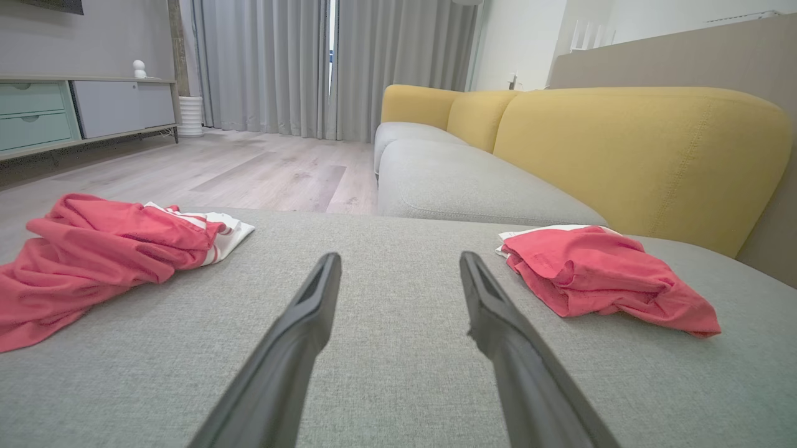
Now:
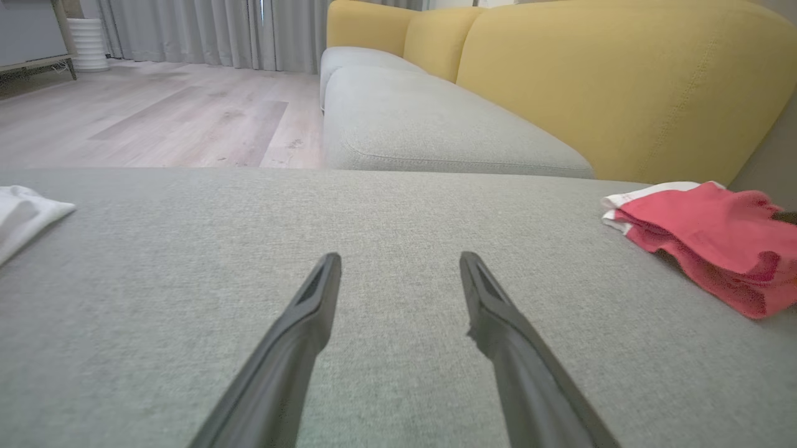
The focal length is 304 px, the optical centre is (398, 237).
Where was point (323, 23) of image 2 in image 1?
[378, 102]
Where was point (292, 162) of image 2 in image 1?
[349, 216]
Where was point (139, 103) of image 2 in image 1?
[227, 164]
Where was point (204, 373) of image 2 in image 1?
[348, 300]
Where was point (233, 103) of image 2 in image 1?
[301, 166]
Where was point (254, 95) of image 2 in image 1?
[318, 160]
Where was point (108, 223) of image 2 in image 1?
[277, 237]
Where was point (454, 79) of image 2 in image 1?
[491, 150]
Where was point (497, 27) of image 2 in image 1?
[528, 109]
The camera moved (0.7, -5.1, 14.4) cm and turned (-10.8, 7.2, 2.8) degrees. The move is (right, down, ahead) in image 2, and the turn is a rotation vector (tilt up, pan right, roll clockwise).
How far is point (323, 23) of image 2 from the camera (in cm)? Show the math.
In image 1: (378, 102)
Lens distortion: small
Corrected for the turn = (378, 102) rotated by (10.8, -7.2, -2.8) degrees = (325, 25)
Parallax in x = 325 - 323 = 2 px, too small to triangulate
Estimated depth ≈ 300.4 cm
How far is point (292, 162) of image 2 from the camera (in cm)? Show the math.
In image 1: (349, 216)
Lens distortion: small
Corrected for the turn = (349, 216) rotated by (10.8, -7.2, -2.8) degrees = (304, 159)
Parallax in x = 304 - 292 = 12 px
Pixels from centre = 304 - 398 = -94 px
Depth = (focal length · move right - pixels from centre · move ahead) / parallax = (304 · 0.7 - (-94) · 14.4) / 12 = (212.8 - (-1353.6)) / 12 = 1566.4 / 12 = 130.5 cm
